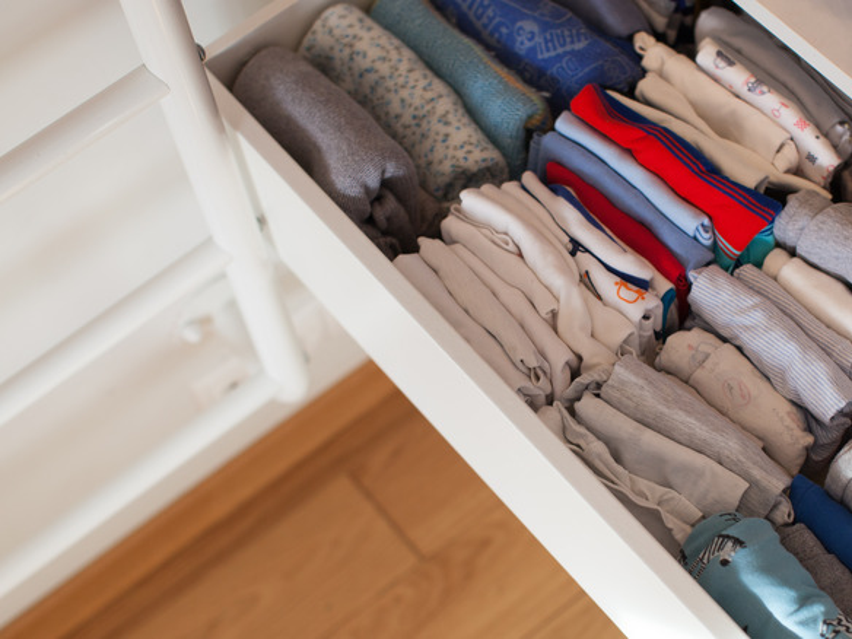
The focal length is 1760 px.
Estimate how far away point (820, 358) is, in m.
1.31
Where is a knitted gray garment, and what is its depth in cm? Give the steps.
Pixel: (339, 148)
Endpoints: (251, 59), (420, 234)
Span in pixels = sqrt((420 - 251)^2 + (234 - 59)^2) = 243 px
Real span: about 19.3 cm
Depth = focal length * real span / span in pixels = 1760 * 19.3 / 243 = 139.8 cm
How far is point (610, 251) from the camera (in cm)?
136.6
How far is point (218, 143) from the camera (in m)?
1.35
